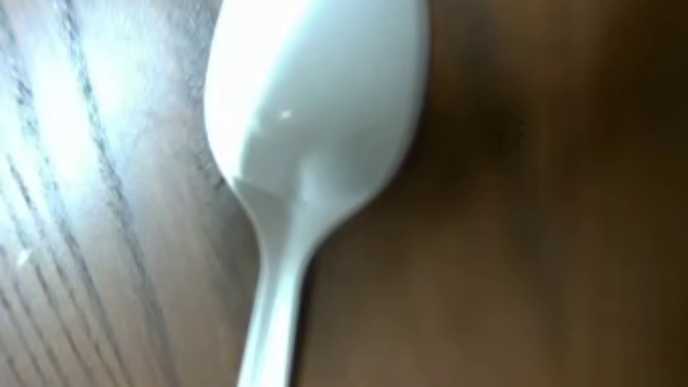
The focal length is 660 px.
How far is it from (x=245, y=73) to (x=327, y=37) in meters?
0.016

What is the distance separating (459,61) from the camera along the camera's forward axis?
0.117 meters

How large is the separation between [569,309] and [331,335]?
5.0cm

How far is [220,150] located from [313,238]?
25mm

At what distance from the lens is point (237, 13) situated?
0.377 ft

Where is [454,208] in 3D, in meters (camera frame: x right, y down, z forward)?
(0.022, 0.003, 0.128)

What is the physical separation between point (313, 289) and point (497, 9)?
0.214 ft

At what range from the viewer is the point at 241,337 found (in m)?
0.141

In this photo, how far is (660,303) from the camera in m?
0.133

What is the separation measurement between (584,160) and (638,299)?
3.4 centimetres

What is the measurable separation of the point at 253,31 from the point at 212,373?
76 mm

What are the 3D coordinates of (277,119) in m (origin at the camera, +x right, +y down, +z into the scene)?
(-0.012, -0.013, 0.121)

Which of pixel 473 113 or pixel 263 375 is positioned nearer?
pixel 473 113

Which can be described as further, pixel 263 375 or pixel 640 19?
pixel 263 375

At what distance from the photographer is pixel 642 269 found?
131 mm

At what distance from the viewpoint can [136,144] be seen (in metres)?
0.126

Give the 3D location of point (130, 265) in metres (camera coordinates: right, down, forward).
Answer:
(-0.044, 0.015, 0.136)

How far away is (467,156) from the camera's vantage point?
124 millimetres

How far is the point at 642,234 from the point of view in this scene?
0.420 feet

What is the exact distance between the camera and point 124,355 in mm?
145

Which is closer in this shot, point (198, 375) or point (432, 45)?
point (432, 45)
